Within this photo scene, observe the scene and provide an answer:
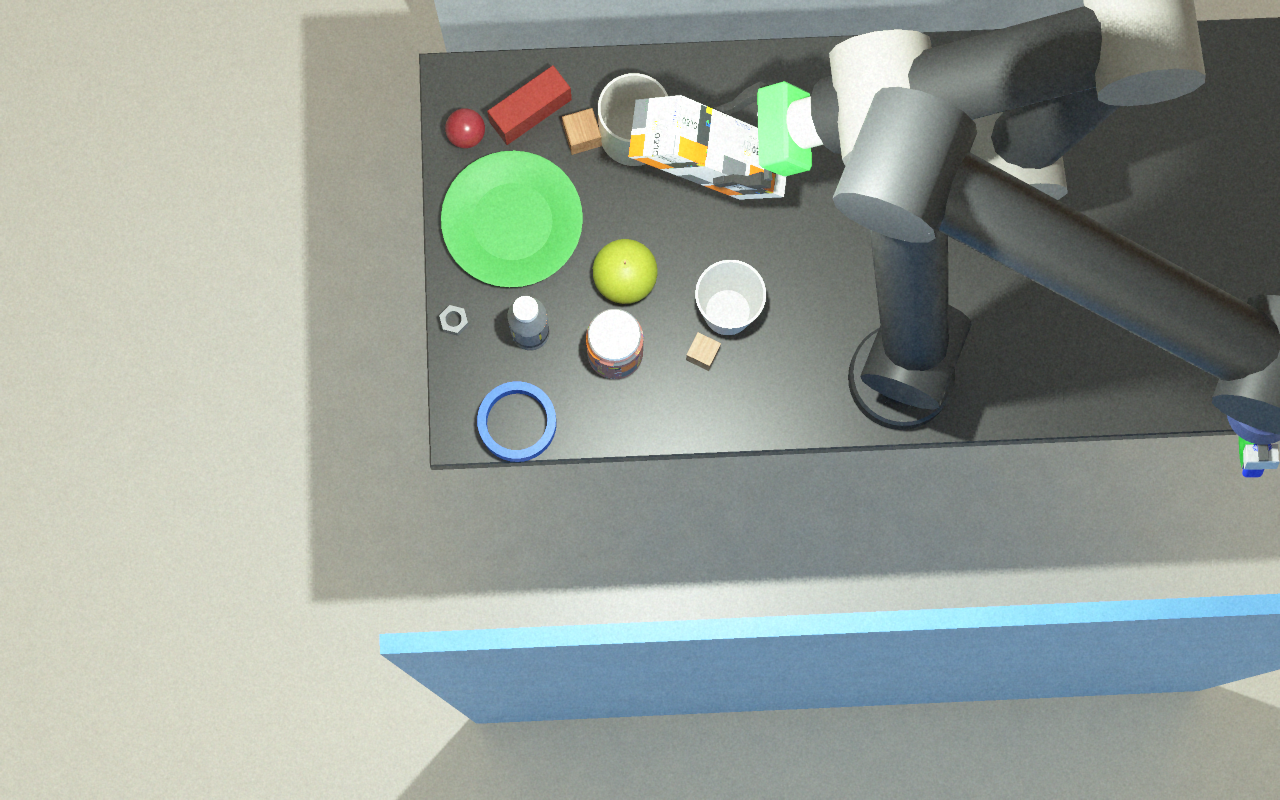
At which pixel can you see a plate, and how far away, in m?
(511,218), 2.777 m

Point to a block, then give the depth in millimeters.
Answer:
(582,131), 2762 millimeters

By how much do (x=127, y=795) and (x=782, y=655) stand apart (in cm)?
145.3

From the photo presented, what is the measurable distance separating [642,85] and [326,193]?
40.93 inches

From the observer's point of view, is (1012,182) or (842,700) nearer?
(1012,182)

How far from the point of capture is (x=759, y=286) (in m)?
2.682

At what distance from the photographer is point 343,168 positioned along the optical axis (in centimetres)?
365.4

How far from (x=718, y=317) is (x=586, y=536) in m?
0.865

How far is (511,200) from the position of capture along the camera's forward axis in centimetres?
278.2

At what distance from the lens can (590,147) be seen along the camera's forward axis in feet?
9.154

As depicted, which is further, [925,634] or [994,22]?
[994,22]

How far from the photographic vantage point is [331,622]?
3.505 m

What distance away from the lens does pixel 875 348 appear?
256.0 cm

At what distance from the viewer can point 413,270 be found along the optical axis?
3.620 m

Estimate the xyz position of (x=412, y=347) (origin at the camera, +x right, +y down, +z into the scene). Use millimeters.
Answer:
(-373, -86, 3594)

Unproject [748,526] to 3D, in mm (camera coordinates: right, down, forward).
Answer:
(175, 204, 3536)

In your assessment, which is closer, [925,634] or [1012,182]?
[1012,182]

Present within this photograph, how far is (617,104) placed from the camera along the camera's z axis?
110.47 inches

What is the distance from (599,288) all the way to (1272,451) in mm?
853
